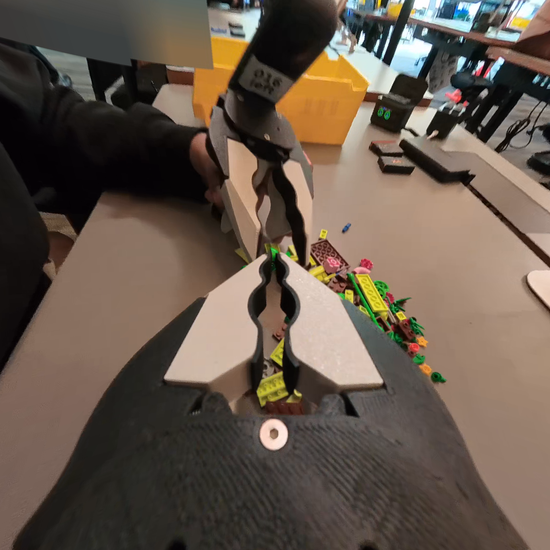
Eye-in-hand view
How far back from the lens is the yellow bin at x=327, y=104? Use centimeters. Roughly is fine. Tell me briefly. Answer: Estimated at 40 centimeters.
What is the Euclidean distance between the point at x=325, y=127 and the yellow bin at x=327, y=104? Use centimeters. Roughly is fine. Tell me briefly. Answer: Looks like 4 centimeters.
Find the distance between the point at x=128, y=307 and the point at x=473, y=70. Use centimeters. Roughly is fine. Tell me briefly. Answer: Roughly 397 centimeters in a straight line.
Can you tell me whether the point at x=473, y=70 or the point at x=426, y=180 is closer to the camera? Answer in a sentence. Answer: The point at x=426, y=180 is in front.
